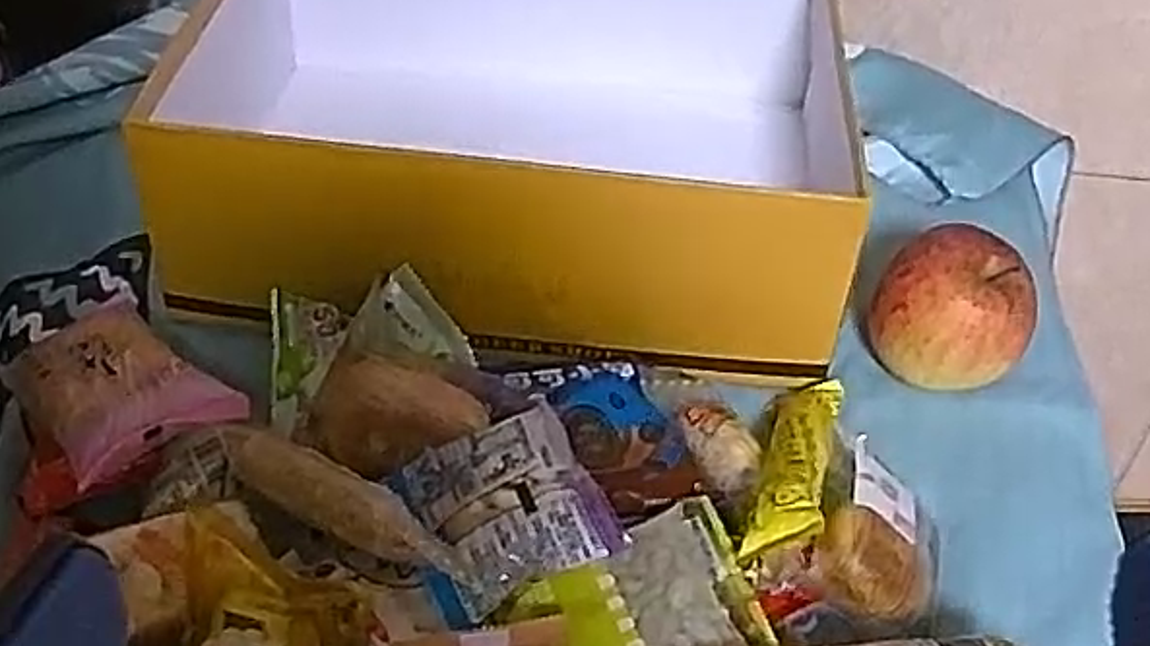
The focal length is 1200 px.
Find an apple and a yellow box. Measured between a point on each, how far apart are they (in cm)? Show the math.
Apple: pixel (949, 305), depth: about 51.8 cm
Yellow box: pixel (512, 194), depth: about 48.9 cm
Difference across the image: about 19.7 cm
Depth difference = 51.8 - 48.9 = 2.9 cm
Straight-line distance = sqrt(difference across the image^2 + depth difference^2) = sqrt(19.7^2 + 2.9^2) = 19.9 cm
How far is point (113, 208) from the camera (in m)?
0.611
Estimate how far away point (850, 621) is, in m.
0.436
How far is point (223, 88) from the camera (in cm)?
60.5
